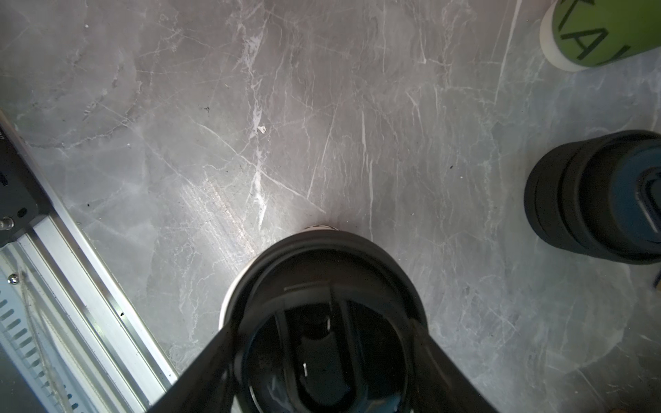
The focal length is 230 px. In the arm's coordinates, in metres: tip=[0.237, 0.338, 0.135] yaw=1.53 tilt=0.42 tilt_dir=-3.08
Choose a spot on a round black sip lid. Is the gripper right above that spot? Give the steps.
Round black sip lid: at (322, 282)
Spot straight below the gripper: (320, 332)
Offset right in the image ≈ 0.002 m
Offset up in the image ≈ 0.024 m
Image right, in the arm's axes = (cos(yaw), sin(yaw)) = (cos(1.53), sin(1.53)) = (0.041, 0.999)
Image up, in the arm's axes = (-sin(yaw), cos(yaw)) = (-0.999, 0.041)
Move = offset right × image right + offset up × image up = 0.002 × (0.041, 0.999) + 0.024 × (-0.999, 0.041) = (-0.024, 0.003) m
Goal = tip + move = (0.237, 0.338) + (-0.024, 0.003) = (0.213, 0.341) m
Length of the move = √((-0.024)² + 0.003²) = 0.024 m
Lined up (within 0.02 m)? 0.024 ≥ 0.02, so no
